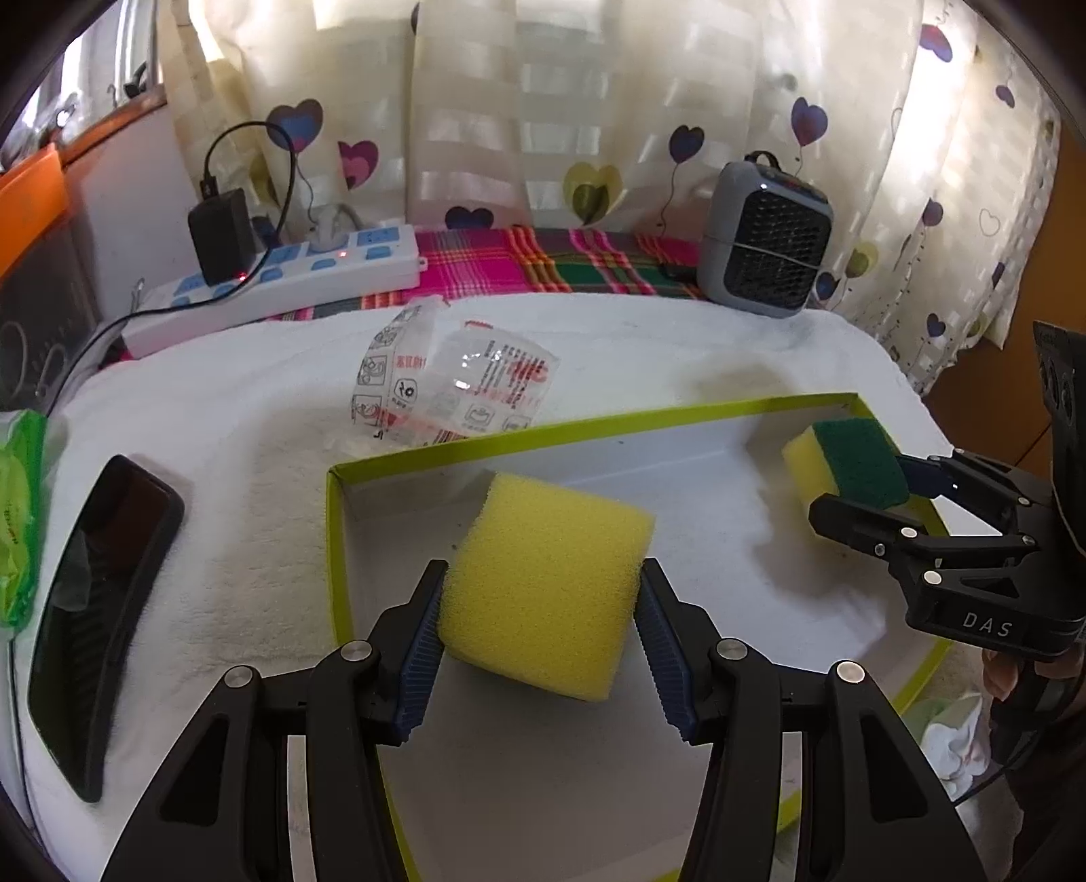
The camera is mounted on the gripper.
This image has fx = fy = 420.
How far should the jaws open to grab the yellow sponge @ (x=544, y=574)? [millimetres]
50 mm.
Could you estimate how far the power strip is from the camera? [millimetres]
252 mm.
The yellow sponge @ (x=544, y=574) is how far from the camera? [millimetres]
109 mm.
